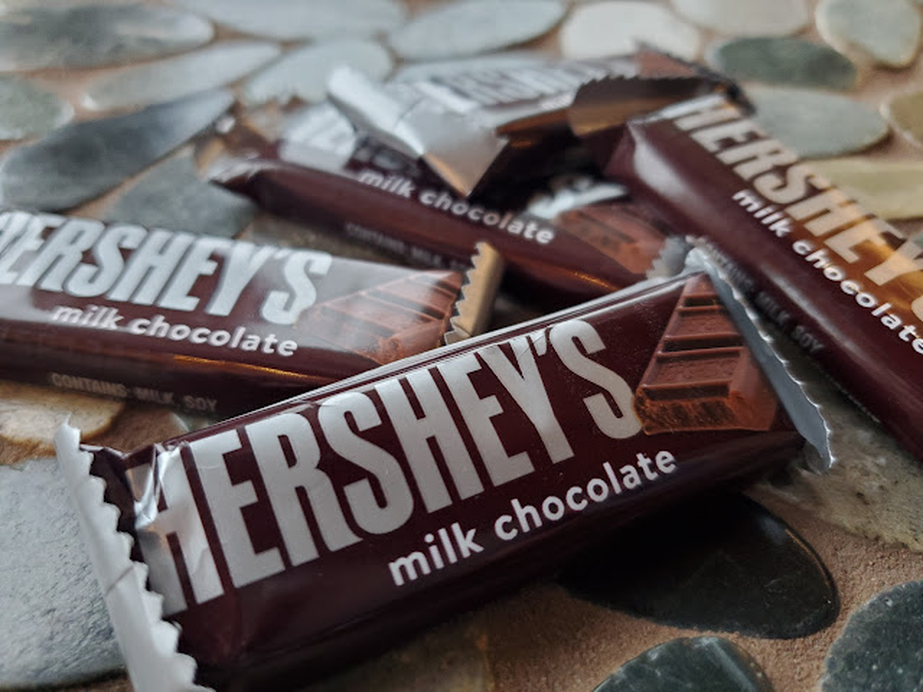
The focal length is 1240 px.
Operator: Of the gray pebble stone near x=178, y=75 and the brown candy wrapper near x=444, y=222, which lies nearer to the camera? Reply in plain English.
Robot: Between the gray pebble stone near x=178, y=75 and the brown candy wrapper near x=444, y=222, the one more in the foreground is the brown candy wrapper.
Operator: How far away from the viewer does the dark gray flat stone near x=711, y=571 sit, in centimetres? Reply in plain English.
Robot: From where the picture was taken, the dark gray flat stone near x=711, y=571 is about 17.5 cm away.
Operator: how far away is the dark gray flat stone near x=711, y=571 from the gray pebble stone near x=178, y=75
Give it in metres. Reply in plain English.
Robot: Measured point to point, the gray pebble stone near x=178, y=75 and the dark gray flat stone near x=711, y=571 are 0.159 m apart.
